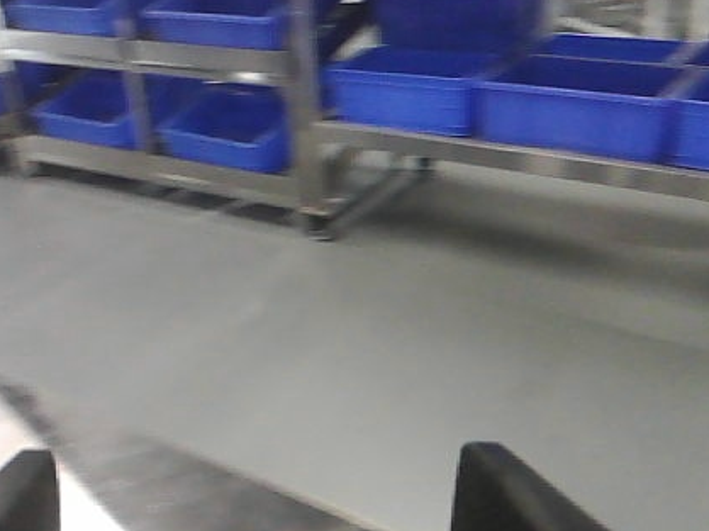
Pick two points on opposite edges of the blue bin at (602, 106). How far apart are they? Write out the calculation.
Physical size ≈ 42.3 cm
Edge pixels: (479, 90), (670, 116)
Size in the image = √((670 - 479)² + (116 - 90)²) = 193 px
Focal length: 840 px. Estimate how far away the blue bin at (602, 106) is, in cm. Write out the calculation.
Depth = focal length × physical size / size in the image = 840 × 42.3 / 193 = 184.1 cm
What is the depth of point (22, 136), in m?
2.91
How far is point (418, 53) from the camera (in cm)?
240.4
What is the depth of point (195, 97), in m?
2.65
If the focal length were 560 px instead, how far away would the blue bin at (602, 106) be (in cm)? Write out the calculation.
Depth = focal length × physical size / size in the image = 560 × 42.3 / 193 = 122.7 cm
